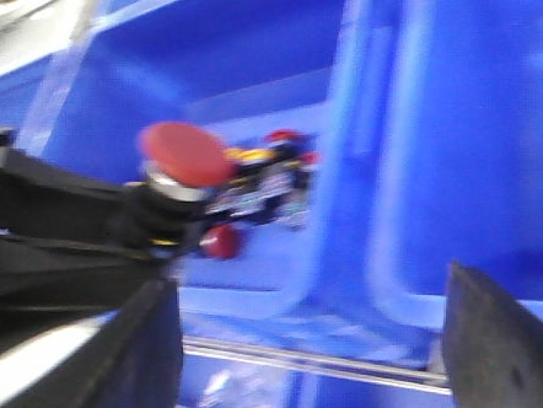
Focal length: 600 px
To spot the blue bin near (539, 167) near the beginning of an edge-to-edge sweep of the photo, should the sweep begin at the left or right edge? right
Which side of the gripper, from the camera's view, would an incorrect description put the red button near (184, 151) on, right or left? right
